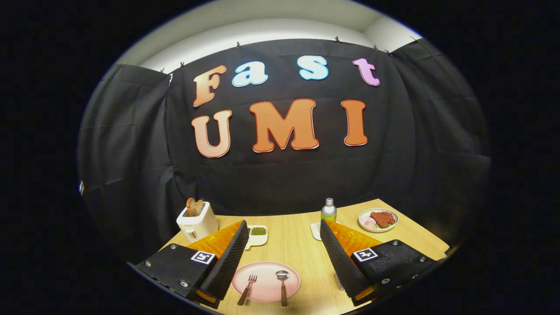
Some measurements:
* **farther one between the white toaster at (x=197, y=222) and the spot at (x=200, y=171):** the spot at (x=200, y=171)
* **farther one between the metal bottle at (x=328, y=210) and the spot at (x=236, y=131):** the spot at (x=236, y=131)
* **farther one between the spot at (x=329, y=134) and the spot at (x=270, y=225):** the spot at (x=329, y=134)
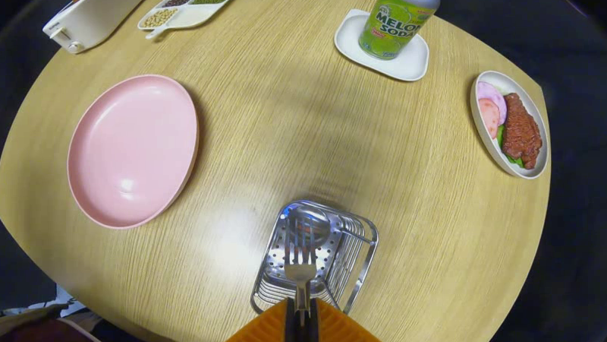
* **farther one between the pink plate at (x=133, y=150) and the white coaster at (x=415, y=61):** the white coaster
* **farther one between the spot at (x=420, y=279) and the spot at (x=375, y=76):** the spot at (x=375, y=76)
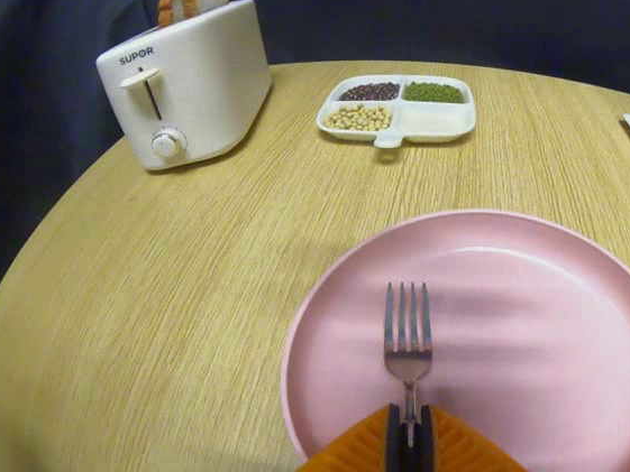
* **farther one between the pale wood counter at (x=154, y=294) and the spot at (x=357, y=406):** the pale wood counter at (x=154, y=294)
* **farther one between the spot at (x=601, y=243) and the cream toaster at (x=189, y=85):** the cream toaster at (x=189, y=85)
